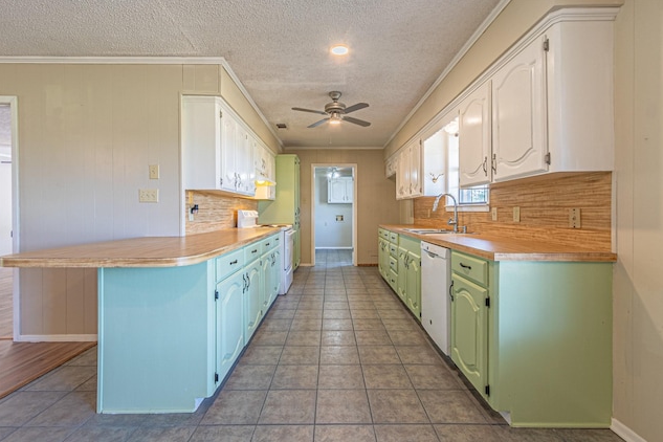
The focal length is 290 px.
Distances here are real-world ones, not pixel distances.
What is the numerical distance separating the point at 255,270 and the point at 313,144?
3737 mm

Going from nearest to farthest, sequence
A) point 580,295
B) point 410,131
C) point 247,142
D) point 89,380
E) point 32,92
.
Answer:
point 580,295 → point 89,380 → point 32,92 → point 247,142 → point 410,131

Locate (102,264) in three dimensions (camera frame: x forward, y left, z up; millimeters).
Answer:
(1310, 1023, -194)

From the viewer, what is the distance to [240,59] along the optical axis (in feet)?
8.36

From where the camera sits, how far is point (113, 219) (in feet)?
8.18

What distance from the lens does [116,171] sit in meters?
2.50

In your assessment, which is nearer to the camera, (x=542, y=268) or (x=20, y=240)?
(x=542, y=268)

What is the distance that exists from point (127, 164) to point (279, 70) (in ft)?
5.18

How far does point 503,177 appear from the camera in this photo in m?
1.89

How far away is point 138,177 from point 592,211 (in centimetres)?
319

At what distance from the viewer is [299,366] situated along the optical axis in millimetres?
2106

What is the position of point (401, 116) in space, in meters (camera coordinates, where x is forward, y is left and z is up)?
(4.13, -0.99, 1.47)

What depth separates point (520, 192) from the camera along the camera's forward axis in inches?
86.8

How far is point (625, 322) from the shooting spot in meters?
1.39

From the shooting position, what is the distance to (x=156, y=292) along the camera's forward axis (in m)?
1.58

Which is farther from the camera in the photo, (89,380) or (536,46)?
(89,380)

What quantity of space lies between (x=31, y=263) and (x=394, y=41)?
2.59 metres

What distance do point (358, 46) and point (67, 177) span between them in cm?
266

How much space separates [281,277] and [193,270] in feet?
7.37

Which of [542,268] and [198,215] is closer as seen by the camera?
[542,268]

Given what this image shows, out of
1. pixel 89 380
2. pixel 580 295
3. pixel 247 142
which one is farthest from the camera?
pixel 247 142

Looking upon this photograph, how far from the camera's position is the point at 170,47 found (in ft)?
7.72

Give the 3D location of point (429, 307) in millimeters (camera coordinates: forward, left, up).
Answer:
(2388, -801, -704)
